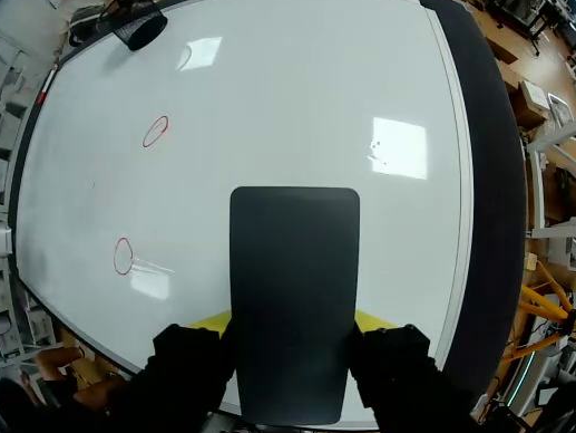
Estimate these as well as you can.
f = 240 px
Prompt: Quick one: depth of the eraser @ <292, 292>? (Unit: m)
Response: 0.084 m

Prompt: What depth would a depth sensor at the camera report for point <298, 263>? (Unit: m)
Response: 0.084 m

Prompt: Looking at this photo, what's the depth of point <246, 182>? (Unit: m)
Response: 0.210 m

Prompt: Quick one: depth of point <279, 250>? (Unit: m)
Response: 0.085 m

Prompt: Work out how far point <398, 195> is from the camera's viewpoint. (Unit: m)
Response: 0.192 m

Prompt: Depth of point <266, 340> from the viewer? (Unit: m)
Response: 0.083 m

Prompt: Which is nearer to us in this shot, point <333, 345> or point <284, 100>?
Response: Point <333, 345>

